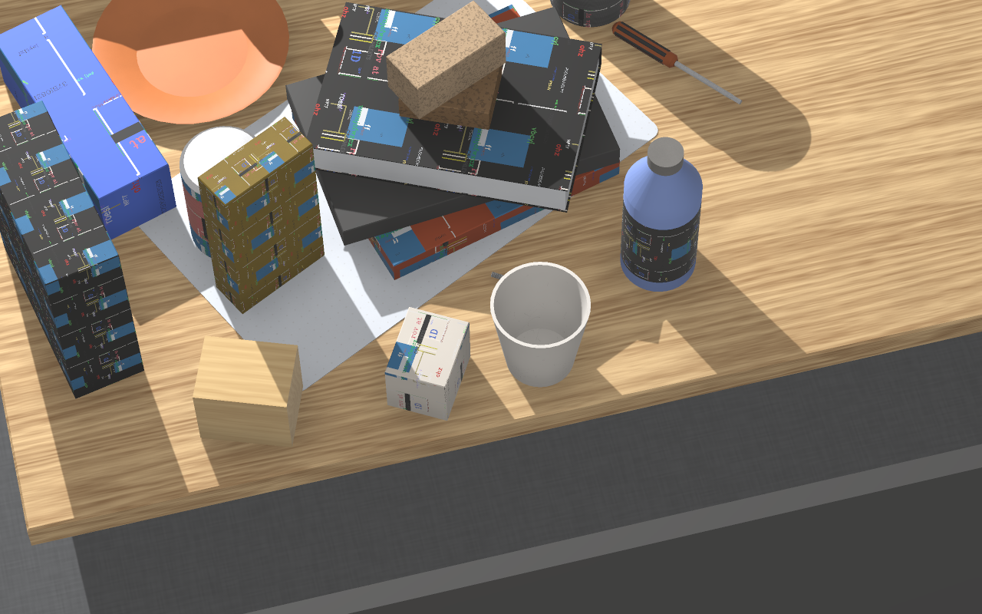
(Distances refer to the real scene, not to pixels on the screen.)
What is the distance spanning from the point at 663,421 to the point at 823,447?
17.9cm

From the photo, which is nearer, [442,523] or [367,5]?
[367,5]

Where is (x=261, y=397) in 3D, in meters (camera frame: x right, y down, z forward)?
(-0.189, 0.075, 2.436)

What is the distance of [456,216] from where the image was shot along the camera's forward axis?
2579mm

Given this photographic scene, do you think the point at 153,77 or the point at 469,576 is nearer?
the point at 469,576

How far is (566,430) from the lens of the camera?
328.4 centimetres

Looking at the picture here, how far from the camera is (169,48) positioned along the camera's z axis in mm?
2700

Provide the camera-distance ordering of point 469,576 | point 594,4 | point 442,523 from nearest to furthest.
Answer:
point 469,576
point 594,4
point 442,523

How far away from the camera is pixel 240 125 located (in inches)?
104.76

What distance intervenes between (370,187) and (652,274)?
0.837ft

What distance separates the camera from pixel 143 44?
270.3cm

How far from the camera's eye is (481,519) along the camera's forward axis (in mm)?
3228

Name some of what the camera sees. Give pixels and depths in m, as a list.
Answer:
- cup (540,321): 2.537 m
- plate (191,54): 2.696 m

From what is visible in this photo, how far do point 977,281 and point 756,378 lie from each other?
21.2 centimetres

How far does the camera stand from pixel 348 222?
255.0cm

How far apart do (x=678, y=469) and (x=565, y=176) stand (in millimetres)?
795

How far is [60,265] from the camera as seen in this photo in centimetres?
236.7

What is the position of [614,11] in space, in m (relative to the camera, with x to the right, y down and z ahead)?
(0.112, -0.269, 2.695)
